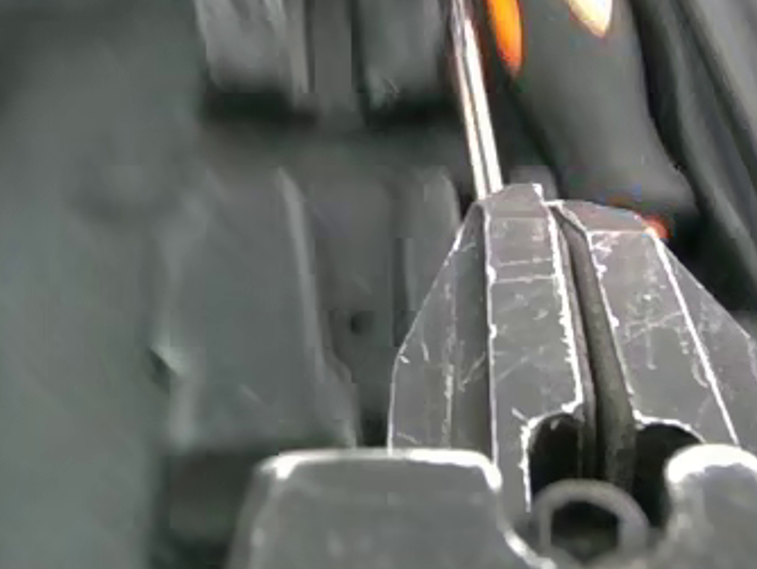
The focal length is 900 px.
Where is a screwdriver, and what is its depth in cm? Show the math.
Location: (558, 14)
Edge pixels: (512, 82), (637, 41)
Size in pixels = sqrt((637 - 512)^2 + (82 - 41)^2) = 132 px
Actual size ≈ 2.4 cm
Distance = focal length * actual size / size in pixels = 900 * 2.4 / 132 = 16.4 cm
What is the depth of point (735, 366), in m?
0.07
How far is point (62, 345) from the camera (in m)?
0.13
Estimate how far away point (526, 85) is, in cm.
15.7
